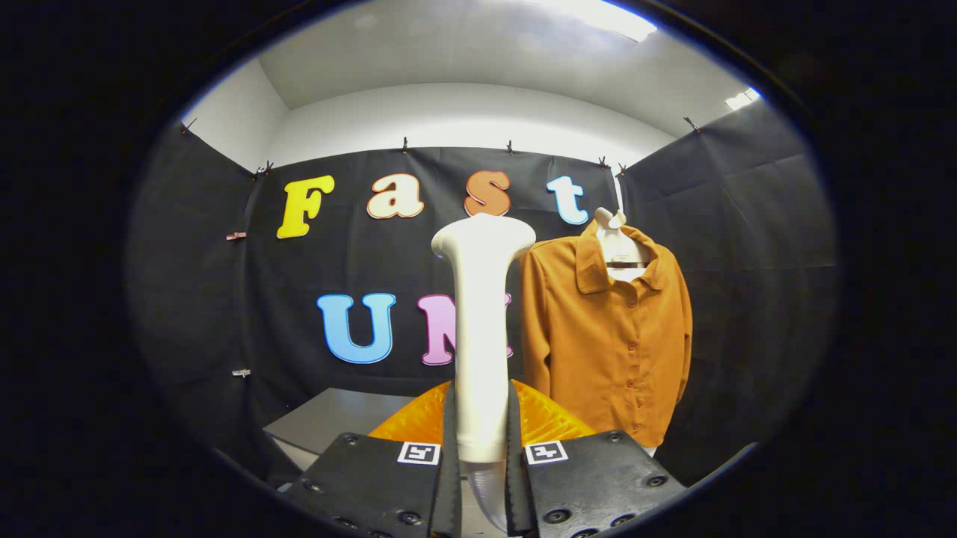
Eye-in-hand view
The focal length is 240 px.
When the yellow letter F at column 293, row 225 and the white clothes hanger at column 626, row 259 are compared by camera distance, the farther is the yellow letter F.
